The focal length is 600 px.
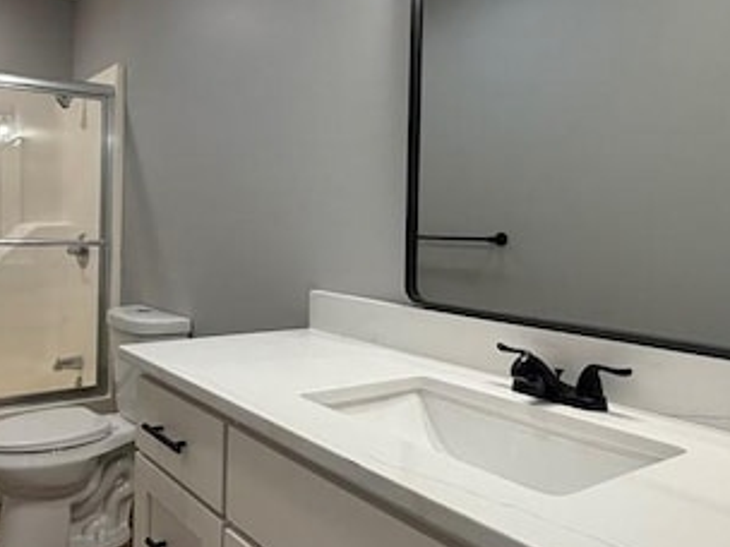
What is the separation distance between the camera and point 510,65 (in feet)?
4.16

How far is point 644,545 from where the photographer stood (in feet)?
2.05

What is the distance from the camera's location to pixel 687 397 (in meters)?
1.04

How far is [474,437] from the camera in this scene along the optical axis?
3.73ft

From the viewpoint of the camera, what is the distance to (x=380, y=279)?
149cm

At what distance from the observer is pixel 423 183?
4.56 ft

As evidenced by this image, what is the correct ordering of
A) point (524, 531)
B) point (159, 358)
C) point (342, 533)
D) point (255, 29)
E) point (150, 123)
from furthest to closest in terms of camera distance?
point (150, 123) > point (255, 29) > point (159, 358) > point (342, 533) > point (524, 531)

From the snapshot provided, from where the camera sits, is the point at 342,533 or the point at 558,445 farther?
the point at 558,445

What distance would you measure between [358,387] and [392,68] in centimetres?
77

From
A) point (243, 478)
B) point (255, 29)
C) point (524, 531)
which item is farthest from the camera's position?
point (255, 29)

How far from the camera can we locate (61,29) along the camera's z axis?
299cm

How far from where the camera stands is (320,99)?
1609mm

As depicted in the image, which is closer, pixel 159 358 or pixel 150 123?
pixel 159 358

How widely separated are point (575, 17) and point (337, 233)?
70 centimetres

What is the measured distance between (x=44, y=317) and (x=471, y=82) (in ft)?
7.61

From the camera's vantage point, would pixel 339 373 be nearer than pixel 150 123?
Yes

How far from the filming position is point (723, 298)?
1.03 meters

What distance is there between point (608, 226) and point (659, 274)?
0.36 ft

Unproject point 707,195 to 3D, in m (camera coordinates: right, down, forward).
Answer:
(0.48, -0.12, 1.04)

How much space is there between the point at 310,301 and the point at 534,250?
594mm

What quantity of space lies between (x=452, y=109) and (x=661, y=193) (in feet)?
1.43

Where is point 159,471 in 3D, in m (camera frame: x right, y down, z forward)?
(-0.41, 0.39, 1.14)

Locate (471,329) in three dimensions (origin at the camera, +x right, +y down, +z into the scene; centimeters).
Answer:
(19, 10, 129)
